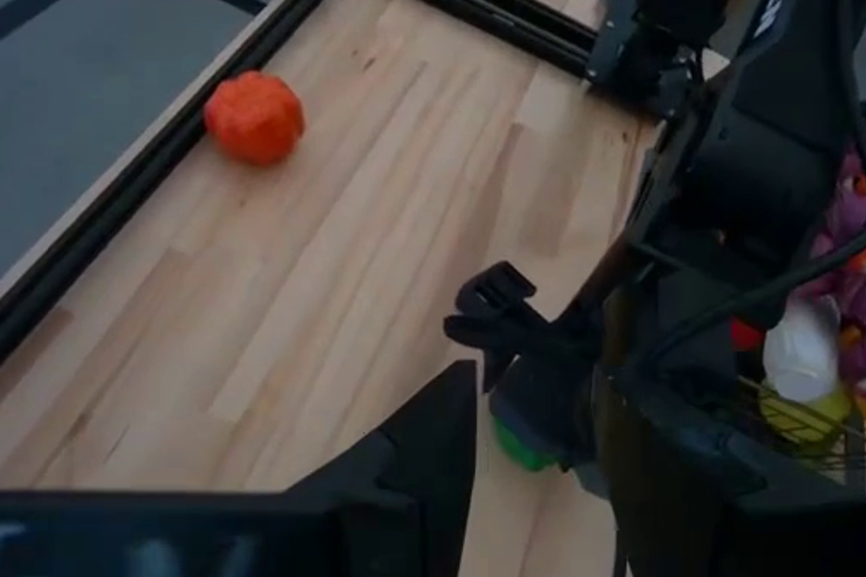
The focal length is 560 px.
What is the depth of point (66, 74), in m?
1.419
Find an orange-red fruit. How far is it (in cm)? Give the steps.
Position in the image: (253, 114)
Edges: (223, 149), (287, 86)
Size in the image = sqrt((287 - 223)**2 + (149 - 86)**2) = 90 px
Real size ~ 7.5 cm
Distance = focal length * real size / size in the image = 560 * 7.5 / 90 = 46.7 cm
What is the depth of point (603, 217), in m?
0.590
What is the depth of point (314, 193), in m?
0.500
